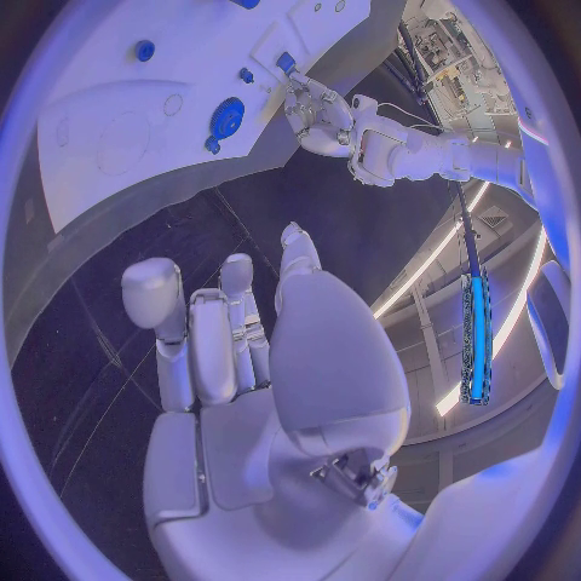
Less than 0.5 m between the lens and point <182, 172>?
yes

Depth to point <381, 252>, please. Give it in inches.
About 34.2 in.

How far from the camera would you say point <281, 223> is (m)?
Point <281, 223> sits about 0.877 m away.

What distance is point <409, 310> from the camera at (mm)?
Roughly 2427 mm from the viewpoint.

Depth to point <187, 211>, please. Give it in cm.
About 69.7 cm from the camera.

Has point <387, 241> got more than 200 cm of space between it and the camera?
no

